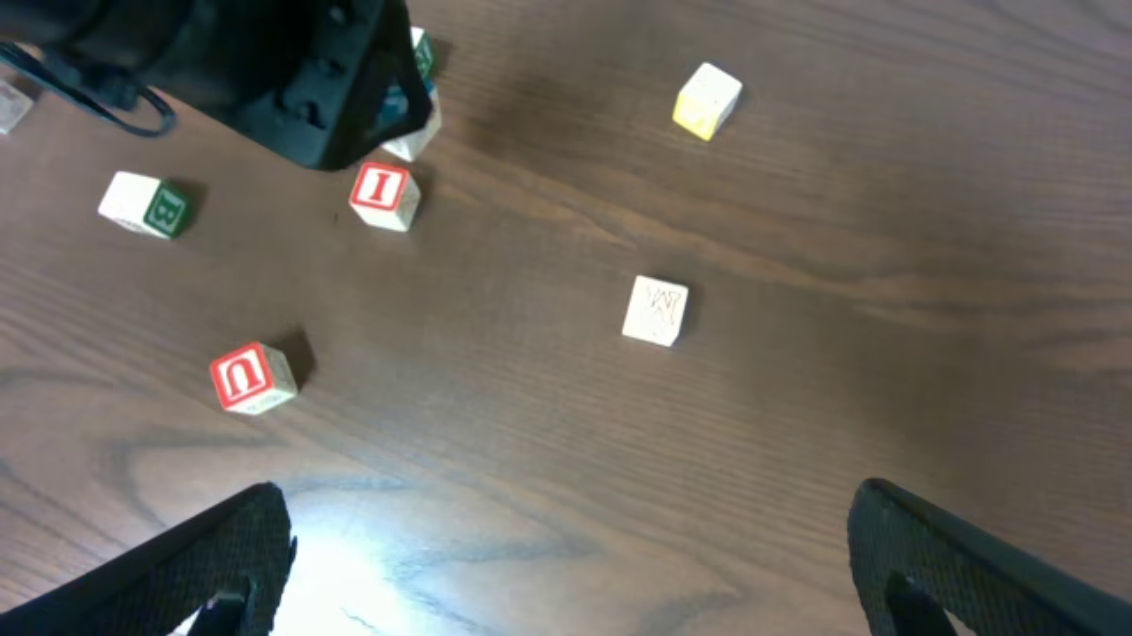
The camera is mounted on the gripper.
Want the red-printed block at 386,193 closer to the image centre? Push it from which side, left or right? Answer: Left.
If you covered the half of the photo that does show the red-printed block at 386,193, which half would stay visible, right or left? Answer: Right.
